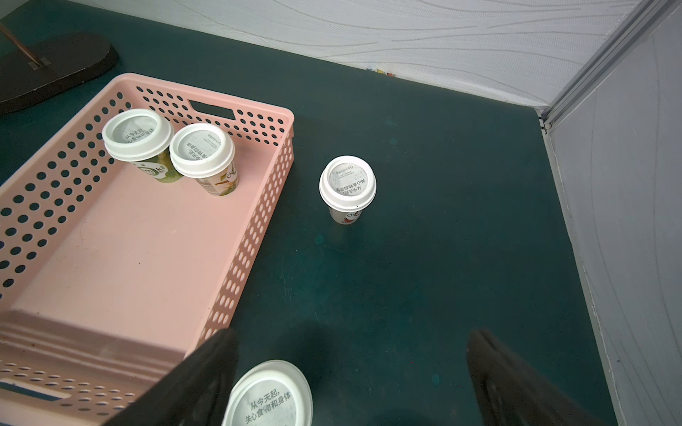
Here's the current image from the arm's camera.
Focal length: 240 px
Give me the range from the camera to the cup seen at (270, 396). 7.9in, roughly.
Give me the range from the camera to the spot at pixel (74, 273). 11.4in, roughly.
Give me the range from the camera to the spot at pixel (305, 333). 11.4in, roughly.
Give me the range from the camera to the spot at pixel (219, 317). 9.9in, roughly.
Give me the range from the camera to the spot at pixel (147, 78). 13.1in, roughly.
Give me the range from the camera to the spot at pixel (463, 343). 11.9in, roughly.
